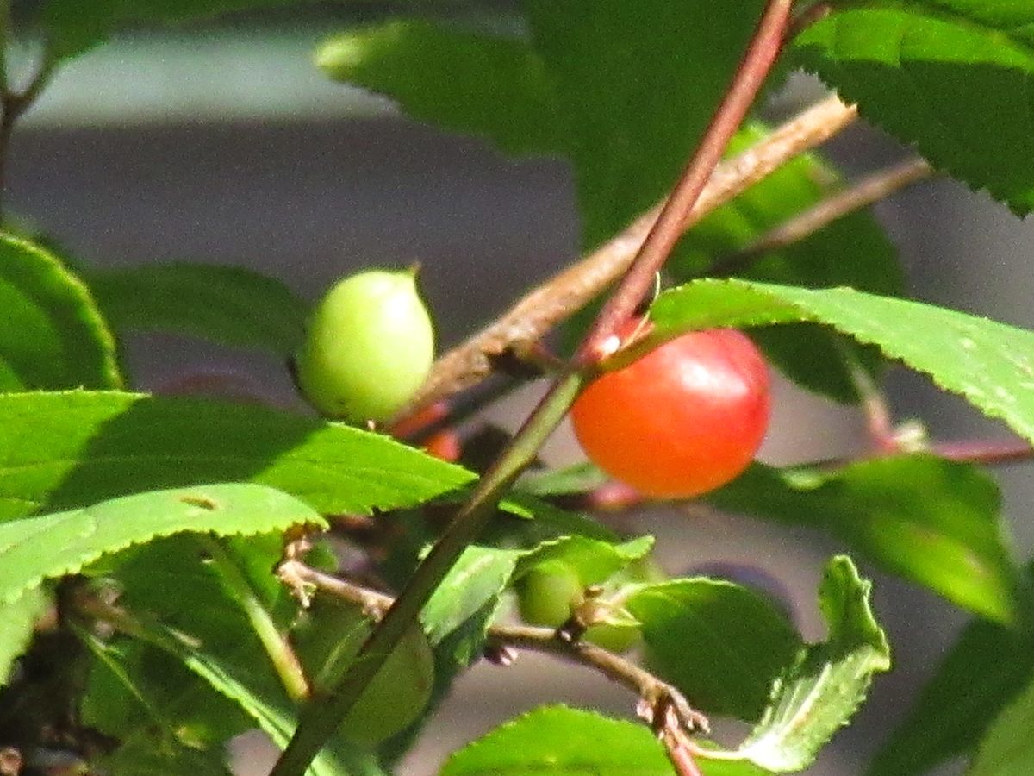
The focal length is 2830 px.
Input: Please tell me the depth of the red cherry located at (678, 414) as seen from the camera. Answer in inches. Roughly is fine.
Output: It's roughly 7 inches from the lens.
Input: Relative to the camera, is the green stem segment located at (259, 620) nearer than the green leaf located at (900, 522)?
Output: yes
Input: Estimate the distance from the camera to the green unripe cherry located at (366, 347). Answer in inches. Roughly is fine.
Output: It's about 7 inches away.
